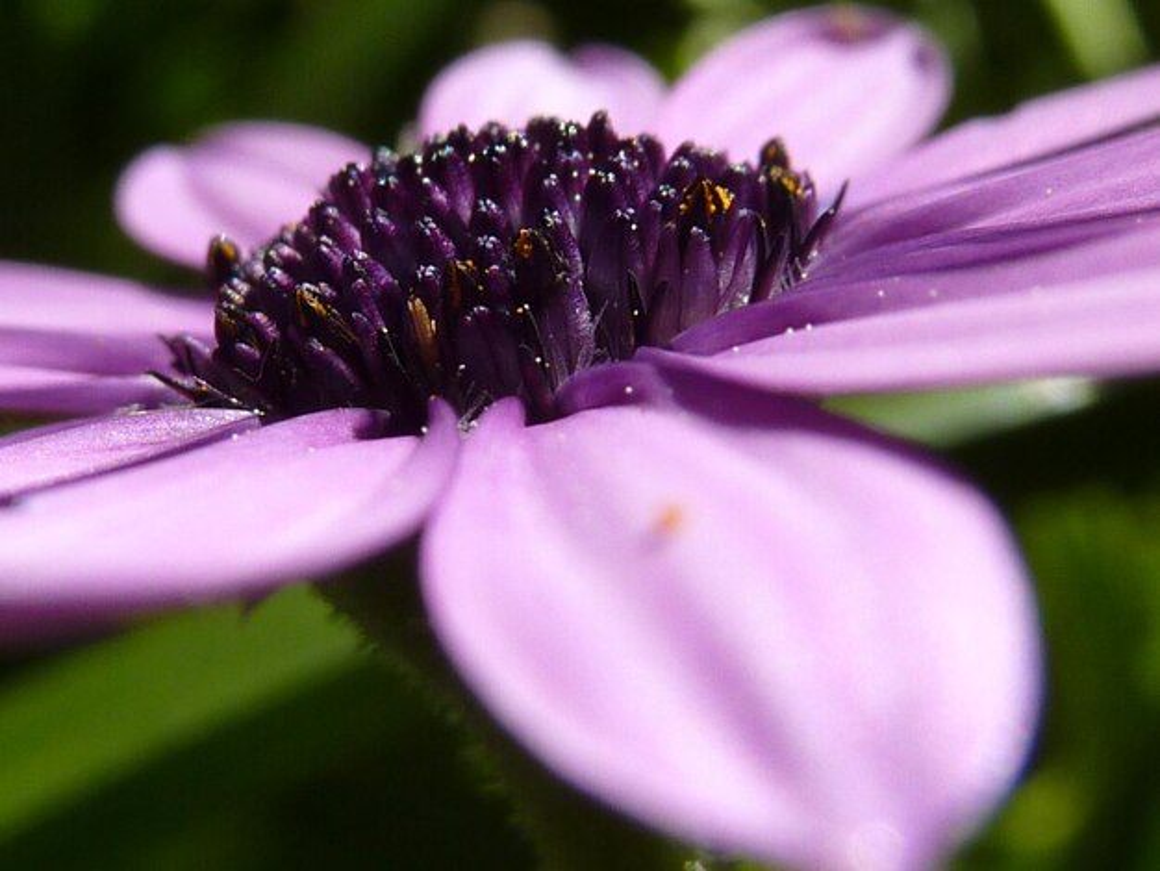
> What's the 3D distance the purple petal @ [228, 186] to the dark purple disc floret @ [493, 271]?
Roughly 2.1 cm
> From the image, estimate how long the dark purple disc floret @ [493, 271] really is.
Roughly 1.5 cm
> Need depth of the dark purple disc floret @ [493, 271] from the camera.
Roughly 5.8 cm
